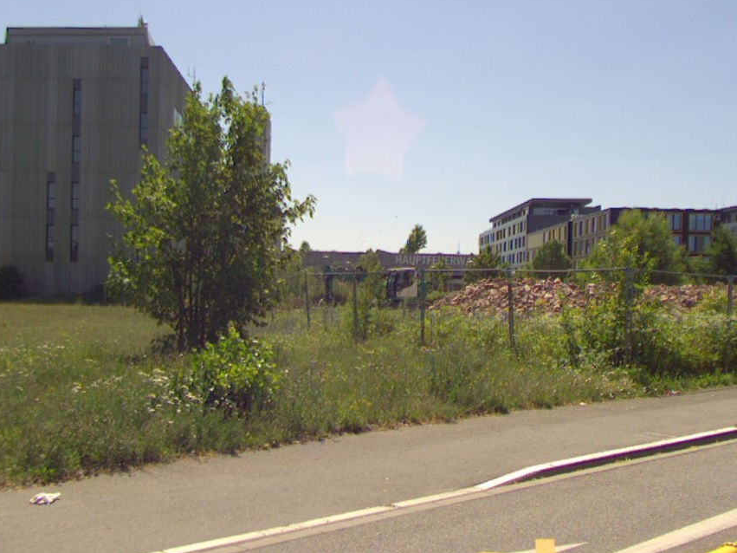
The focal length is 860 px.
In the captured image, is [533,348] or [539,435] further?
[533,348]

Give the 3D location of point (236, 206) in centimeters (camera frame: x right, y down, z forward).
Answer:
(-265, -133, 1705)

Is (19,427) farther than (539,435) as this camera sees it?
No

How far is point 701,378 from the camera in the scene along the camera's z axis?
50.3ft

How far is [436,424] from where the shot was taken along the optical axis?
990cm

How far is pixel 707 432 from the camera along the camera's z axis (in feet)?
32.8

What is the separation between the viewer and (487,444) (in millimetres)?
8654

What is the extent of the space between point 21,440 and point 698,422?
7808 mm

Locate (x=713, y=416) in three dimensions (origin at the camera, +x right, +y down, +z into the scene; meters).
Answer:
(4.39, 1.74, 11.31)

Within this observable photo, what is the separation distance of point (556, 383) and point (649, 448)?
11.6 feet

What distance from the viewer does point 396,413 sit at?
392 inches

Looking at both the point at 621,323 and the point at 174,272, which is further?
the point at 174,272

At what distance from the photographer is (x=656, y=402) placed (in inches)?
494

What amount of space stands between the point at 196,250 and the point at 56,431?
9.21 meters

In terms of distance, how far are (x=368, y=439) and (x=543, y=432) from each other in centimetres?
206

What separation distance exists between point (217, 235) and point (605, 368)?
726 cm

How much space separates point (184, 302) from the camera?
53.1 ft

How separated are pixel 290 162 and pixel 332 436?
8843mm

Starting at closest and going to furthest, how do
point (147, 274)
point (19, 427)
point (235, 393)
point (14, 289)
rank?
point (19, 427) < point (235, 393) < point (147, 274) < point (14, 289)

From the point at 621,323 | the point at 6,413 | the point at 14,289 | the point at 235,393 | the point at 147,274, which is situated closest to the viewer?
the point at 6,413

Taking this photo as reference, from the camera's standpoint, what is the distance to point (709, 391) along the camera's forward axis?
14.3 m

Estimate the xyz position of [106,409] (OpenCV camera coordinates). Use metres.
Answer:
(-2.44, 1.18, 7.80)

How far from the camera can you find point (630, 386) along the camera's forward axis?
1343 centimetres
